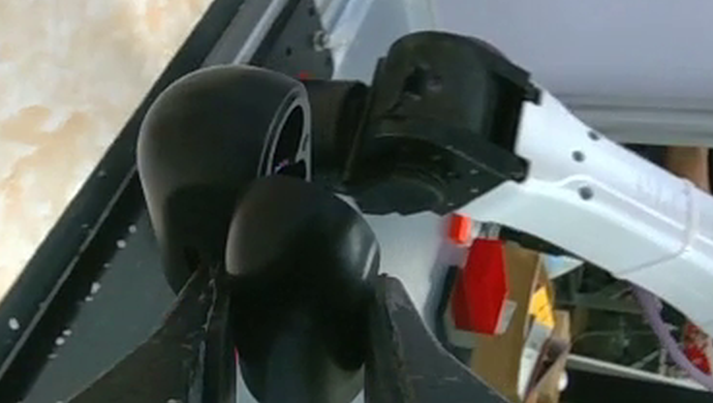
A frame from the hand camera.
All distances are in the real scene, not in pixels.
Operator: Judging from the image, how far is the spot at (708, 243) from the spot at (400, 86)? Reply in plain English.
Robot: I get 18.4 centimeters.
Operator: Is the spot at (233, 301) less than 20 centimeters from the camera?
Robot: Yep
Operator: Tell me: the spot at (400, 86) or the spot at (382, 285), which is nearer the camera? Reply in plain English.
Robot: The spot at (382, 285) is the nearer one.
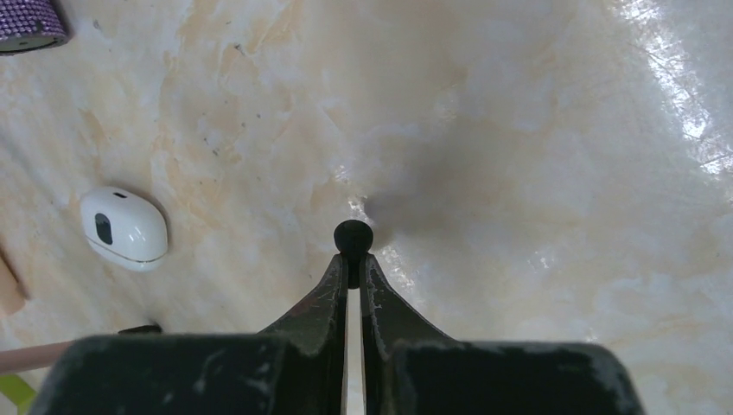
Operator: Judging from the image, how far is the spot at (599, 312) from the spot at (665, 271)? Reply in plain English.
Robot: I get 2.6 centimeters.
Operator: Is the spot at (707, 154) less than 4.4 centimeters from the camera?
Robot: Nope
Operator: Tell me: the spot at (599, 312) or the spot at (114, 118), which is nearer the camera? Reply in plain English.
Robot: The spot at (599, 312) is the nearer one.
